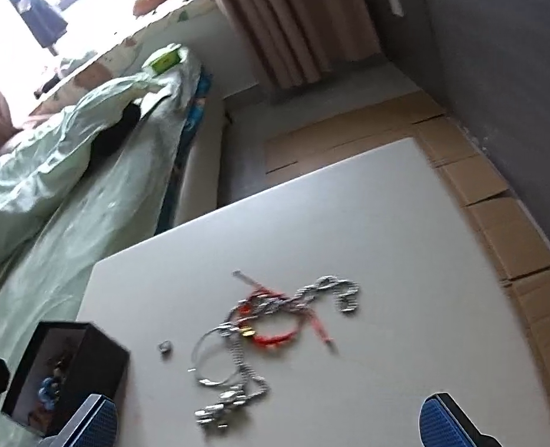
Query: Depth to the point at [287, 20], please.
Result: 1373 millimetres
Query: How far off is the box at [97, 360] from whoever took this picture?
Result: 275 millimetres
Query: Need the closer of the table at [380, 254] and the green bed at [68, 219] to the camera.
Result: The table
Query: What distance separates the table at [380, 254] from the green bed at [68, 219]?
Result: 620 millimetres
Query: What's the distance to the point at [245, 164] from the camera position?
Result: 1381 millimetres
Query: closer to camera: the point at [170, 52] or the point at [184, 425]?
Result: The point at [184, 425]
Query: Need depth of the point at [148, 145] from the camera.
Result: 791 millimetres
